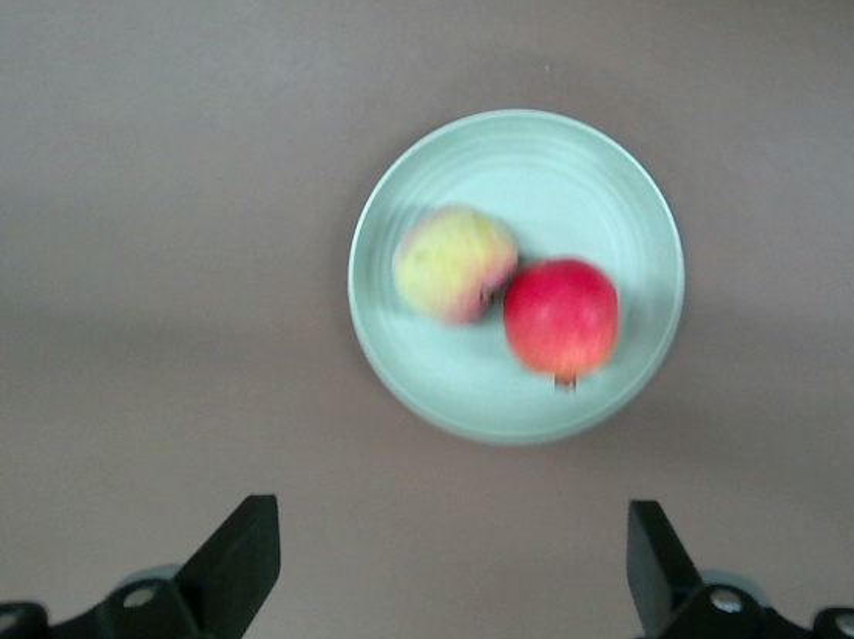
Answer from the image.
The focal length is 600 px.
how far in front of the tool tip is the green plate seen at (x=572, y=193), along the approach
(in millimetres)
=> 261 mm
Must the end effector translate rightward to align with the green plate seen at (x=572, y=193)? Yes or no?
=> yes
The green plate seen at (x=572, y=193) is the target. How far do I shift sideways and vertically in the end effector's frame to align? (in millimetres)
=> 64 mm right; 100 mm up
